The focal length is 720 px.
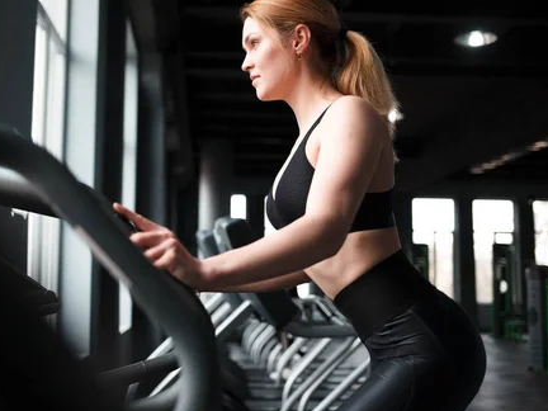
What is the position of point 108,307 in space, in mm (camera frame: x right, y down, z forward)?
(-960, 592, 4128)

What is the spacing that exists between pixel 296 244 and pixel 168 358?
9.3 inches

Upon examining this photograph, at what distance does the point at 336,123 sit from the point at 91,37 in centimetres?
280

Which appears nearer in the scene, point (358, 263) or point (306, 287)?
point (358, 263)

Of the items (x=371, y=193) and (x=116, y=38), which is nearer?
(x=371, y=193)

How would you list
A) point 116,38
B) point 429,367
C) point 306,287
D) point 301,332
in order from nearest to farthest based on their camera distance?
1. point 429,367
2. point 301,332
3. point 116,38
4. point 306,287

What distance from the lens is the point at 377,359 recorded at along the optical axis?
1.32 metres

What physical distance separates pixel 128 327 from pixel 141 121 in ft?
7.04

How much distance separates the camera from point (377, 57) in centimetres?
154

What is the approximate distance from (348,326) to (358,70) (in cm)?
229

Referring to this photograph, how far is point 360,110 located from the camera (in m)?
1.24

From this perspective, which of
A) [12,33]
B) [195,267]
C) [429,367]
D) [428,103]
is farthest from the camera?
[428,103]

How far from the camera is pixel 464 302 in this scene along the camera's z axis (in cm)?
1574

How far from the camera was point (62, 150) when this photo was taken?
12.0 ft

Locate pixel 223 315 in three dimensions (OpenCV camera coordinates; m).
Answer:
(-0.27, 0.58, 3.79)

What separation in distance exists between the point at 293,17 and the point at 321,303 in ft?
12.8

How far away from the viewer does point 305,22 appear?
1397 mm

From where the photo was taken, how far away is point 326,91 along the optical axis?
1.43 metres

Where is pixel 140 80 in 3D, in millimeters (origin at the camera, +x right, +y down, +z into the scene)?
(-1253, -1170, 6671)

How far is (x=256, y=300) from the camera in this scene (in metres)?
2.94

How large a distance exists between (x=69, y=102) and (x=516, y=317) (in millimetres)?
11388

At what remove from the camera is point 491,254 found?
14979mm

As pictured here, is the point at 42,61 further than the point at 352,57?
Yes
